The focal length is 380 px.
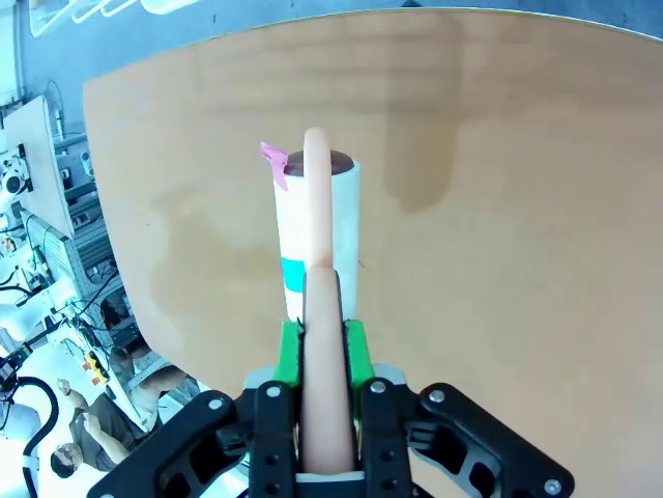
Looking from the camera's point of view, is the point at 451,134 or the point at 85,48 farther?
the point at 85,48

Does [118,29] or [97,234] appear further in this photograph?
[118,29]

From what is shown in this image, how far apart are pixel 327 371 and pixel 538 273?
22.3 centimetres

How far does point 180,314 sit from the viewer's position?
2.020ft

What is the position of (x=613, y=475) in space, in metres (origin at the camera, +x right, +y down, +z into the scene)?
(0.321, 0.251, 0.284)

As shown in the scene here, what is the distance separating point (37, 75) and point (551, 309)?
14.435 ft

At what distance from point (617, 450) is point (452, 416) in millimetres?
362

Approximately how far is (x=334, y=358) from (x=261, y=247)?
12.48 inches

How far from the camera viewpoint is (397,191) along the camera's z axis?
0.308m

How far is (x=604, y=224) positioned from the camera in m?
0.223

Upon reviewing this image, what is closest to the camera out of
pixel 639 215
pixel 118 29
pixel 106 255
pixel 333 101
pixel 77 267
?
pixel 639 215

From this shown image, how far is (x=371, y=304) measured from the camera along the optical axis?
0.374 m

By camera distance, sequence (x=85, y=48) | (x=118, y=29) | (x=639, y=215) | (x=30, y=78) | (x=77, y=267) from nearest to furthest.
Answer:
(x=639, y=215)
(x=77, y=267)
(x=118, y=29)
(x=85, y=48)
(x=30, y=78)

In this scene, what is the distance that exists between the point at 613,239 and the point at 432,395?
22.1 centimetres

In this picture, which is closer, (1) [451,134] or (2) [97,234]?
(1) [451,134]

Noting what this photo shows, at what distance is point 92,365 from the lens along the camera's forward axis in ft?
5.121

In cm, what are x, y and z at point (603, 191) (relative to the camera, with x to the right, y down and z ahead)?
(19.2, -4.5, 21.5)

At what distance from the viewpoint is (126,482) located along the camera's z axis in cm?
7.3

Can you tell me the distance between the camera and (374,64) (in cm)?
27.0

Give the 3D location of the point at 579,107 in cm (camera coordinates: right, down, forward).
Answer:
(16.8, -10.0, 20.2)

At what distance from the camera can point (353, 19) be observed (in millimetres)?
260

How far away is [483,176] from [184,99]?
343 millimetres

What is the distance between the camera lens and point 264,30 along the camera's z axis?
0.305 m
